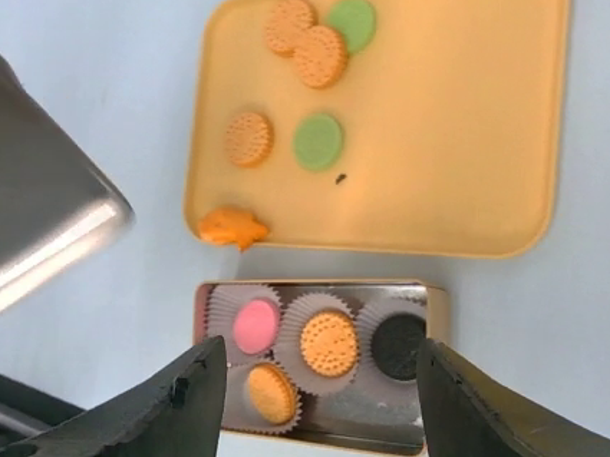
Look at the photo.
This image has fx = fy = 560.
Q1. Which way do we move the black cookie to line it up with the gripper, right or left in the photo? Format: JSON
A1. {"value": "left"}

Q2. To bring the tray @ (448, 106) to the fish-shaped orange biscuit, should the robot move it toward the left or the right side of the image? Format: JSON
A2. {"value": "left"}

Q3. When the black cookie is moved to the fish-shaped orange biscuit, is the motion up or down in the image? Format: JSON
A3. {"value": "up"}

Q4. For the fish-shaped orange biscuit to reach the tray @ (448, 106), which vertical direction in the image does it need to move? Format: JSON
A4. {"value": "up"}

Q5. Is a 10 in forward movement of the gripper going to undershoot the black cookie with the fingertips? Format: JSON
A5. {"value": false}

